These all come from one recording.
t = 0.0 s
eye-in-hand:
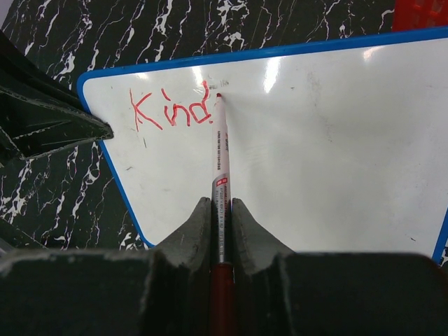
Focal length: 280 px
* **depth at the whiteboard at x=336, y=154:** 21.1 cm
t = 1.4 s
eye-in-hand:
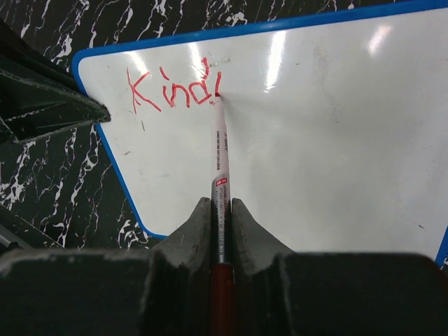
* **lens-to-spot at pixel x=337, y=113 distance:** 19.2 cm
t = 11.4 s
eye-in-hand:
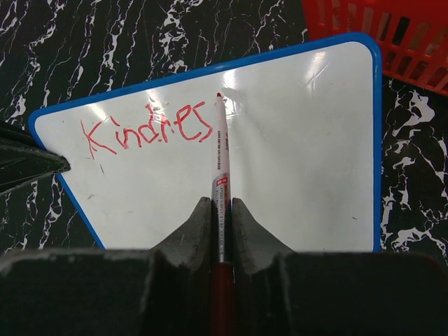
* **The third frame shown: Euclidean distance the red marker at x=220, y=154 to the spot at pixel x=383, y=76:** 26.7 cm
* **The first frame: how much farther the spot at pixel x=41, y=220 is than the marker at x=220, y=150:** 27.3 cm
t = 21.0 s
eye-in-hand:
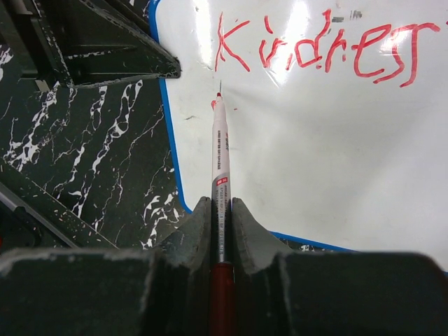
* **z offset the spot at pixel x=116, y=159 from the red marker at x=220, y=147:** 20.2 cm
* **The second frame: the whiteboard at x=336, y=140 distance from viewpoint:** 20.2 cm
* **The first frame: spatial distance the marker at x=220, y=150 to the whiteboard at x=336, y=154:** 10.1 cm
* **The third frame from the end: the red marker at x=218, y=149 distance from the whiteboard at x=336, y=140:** 9.5 cm
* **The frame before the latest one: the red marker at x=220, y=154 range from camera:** 16.0 cm
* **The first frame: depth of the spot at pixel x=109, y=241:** 38.5 cm
